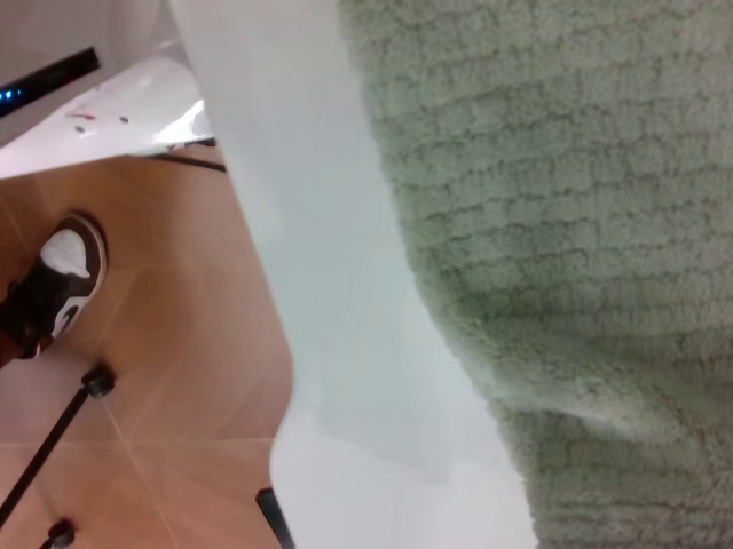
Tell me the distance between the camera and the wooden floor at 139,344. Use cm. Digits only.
121.2

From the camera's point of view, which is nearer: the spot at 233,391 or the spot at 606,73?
spot at 606,73

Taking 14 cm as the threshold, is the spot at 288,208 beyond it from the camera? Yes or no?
Yes

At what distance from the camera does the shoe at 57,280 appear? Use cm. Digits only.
113.5

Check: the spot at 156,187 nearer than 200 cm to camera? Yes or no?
Yes

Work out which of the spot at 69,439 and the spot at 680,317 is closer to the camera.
spot at 680,317

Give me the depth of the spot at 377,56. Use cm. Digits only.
15.4

